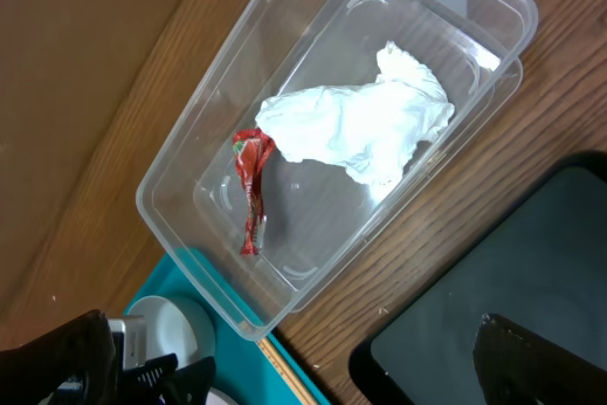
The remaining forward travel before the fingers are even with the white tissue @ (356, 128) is 0.258 m.
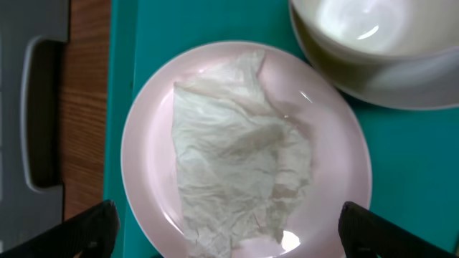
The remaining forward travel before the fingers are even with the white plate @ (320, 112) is 0.070 m.
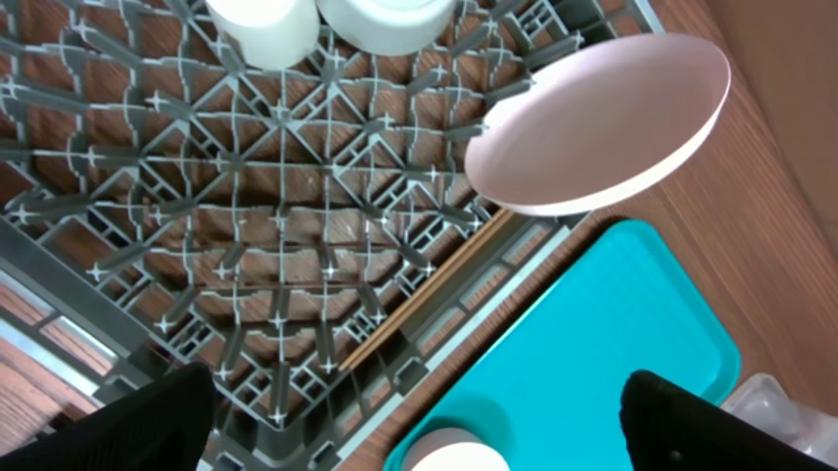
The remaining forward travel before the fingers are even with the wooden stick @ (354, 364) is 0.233 m.
